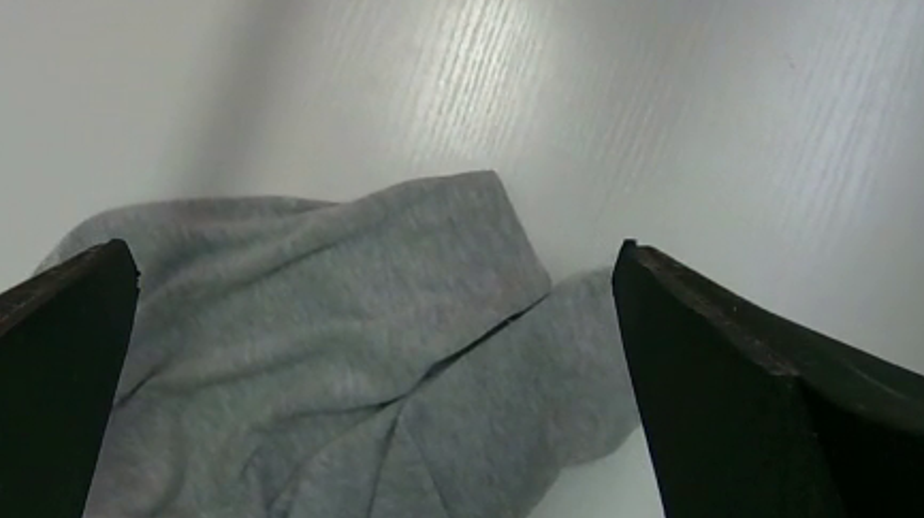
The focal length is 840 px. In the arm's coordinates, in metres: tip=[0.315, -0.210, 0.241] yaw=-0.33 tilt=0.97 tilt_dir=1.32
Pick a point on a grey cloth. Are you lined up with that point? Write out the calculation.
Grey cloth: at (365, 382)
Where the gripper would land, going straight down: (455, 251)
Offset right in the picture ≈ -0.039 m
Offset up in the picture ≈ -0.058 m
Picture right, in the arm's axes = (cos(yaw), sin(yaw)) = (cos(-0.33), sin(-0.33)) = (0.946, -0.324)
Picture up, in the arm's axes = (-sin(yaw), cos(yaw)) = (0.324, 0.946)
Move = offset right * picture right + offset up * picture up = -0.039 * (0.946, -0.324) + (-0.058) * (0.324, 0.946) = (-0.056, -0.042) m
New position = tip + move = (0.315, -0.210) + (-0.056, -0.042) = (0.259, -0.252) m
Length of the move = sqrt((-0.056)^2 + (-0.042)^2) = 0.070 m
Lined up (within 0.02 m)? 0.070 >= 0.02, so no
